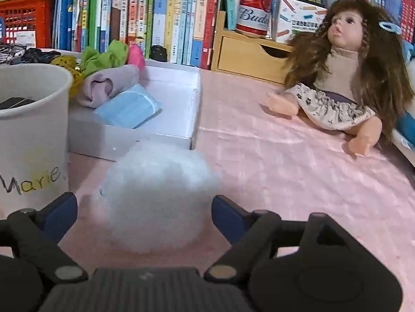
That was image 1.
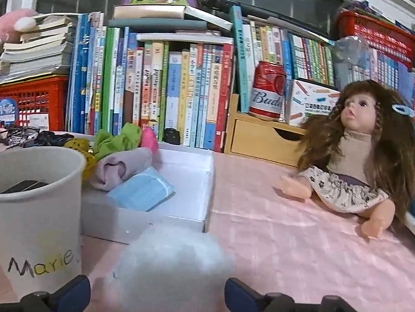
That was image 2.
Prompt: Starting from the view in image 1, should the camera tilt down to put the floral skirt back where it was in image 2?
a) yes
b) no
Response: b

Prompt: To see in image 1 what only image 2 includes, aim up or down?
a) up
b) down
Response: a

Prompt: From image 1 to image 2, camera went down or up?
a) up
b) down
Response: a

